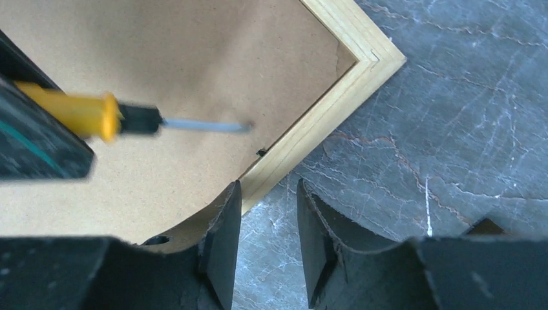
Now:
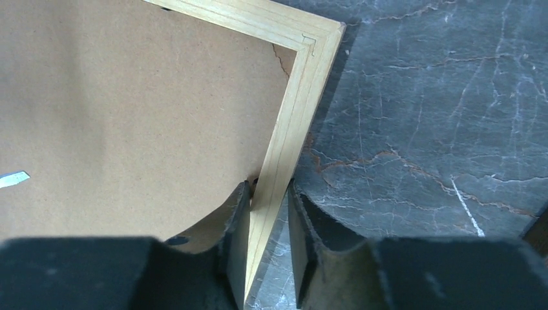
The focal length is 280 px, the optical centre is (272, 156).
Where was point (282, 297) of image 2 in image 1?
hidden
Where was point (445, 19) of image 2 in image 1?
[473, 44]
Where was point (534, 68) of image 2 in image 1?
[515, 108]
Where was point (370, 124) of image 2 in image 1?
[383, 110]
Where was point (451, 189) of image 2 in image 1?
[423, 187]
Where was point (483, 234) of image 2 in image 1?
[431, 231]
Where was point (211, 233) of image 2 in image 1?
on the gripper
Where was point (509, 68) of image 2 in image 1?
[500, 102]
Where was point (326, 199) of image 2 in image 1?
[316, 166]
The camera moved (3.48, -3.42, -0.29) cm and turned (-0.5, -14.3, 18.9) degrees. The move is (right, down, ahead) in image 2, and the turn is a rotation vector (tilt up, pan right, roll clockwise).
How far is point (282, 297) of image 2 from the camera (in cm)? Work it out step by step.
Same point in image 1: hidden, so can't triangulate
Depth: about 18.5 cm
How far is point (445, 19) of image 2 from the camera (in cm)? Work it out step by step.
Same point in image 1: (473, 44)
Lens distortion: small
Without the rotation = (473, 44) rotated by (0.5, 14.3, -18.9) degrees = (539, -72)
Disparity in x = 539 - 445 = 94 px
Pixels from centre = 539 - 272 = 267 px
Depth = (focal length * move right - pixels from centre * move ahead) / disparity = (280 * 3.48 - 267 * (-0.29)) / 94 = (974.4 - (-77.43)) / 94 = 1051.83 / 94 = 11.2 cm
